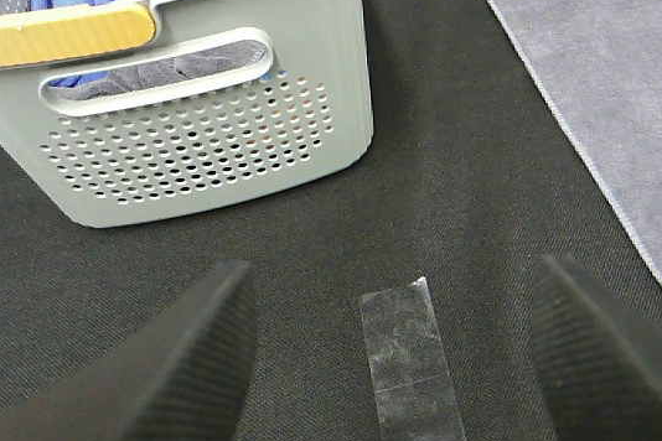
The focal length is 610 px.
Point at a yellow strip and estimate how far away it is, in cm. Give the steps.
Pixel: (67, 32)
Edges: (70, 6), (77, 56)
Size in the image = sqrt((77 - 70)^2 + (56 - 6)^2) = 50 px
Actual size: about 2.4 cm
Depth = focal length * actual size / size in the image = 610 * 2.4 / 50 = 29.3 cm
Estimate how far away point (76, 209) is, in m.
0.414
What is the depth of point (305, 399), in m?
0.353
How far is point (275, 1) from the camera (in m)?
0.318
